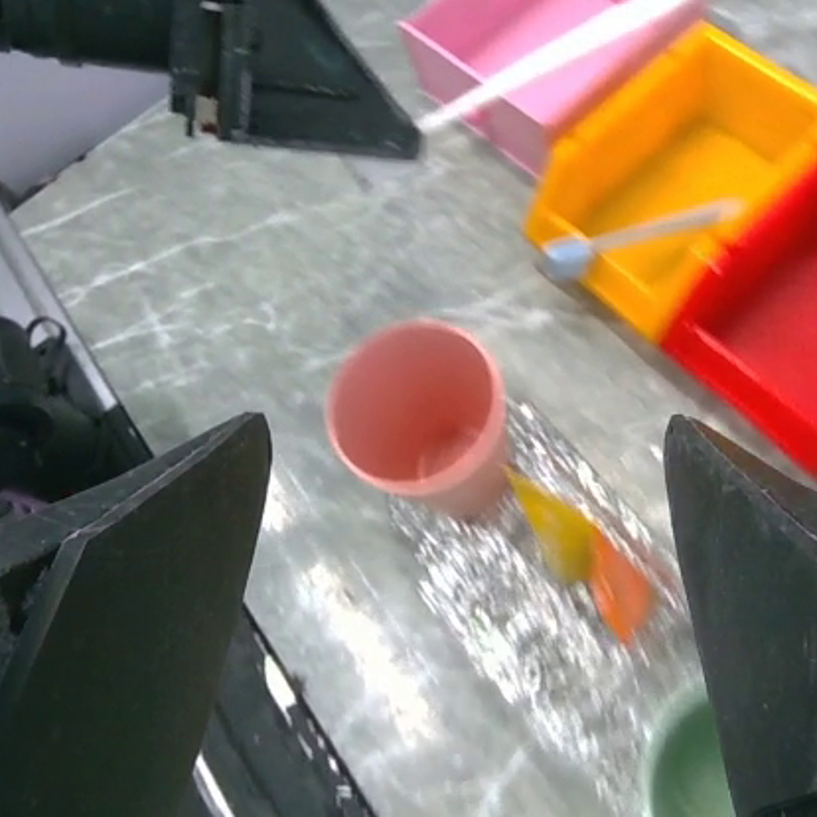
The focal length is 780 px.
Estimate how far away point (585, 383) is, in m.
0.505
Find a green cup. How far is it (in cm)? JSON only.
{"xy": [697, 772], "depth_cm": 39.5}
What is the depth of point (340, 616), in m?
0.469
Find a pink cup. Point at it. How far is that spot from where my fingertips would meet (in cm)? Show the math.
Where the fingertips would meet: pixel (462, 435), depth ≈ 14.9 cm
Pink cup: pixel (417, 403), depth ≈ 45.0 cm
Ahead = object depth − fingertip depth = 45.0 − 14.9 = 30.1 cm
Right of the fingertips ≈ -3.7 cm
Down from the fingertips ≈ 1.9 cm
Total distance = √(ahead² + right² + down²) = √(30.1² + (-3.7)² + 1.9²) = 30.4 cm
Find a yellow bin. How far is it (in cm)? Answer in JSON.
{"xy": [709, 125], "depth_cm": 56.2}
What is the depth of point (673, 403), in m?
0.490
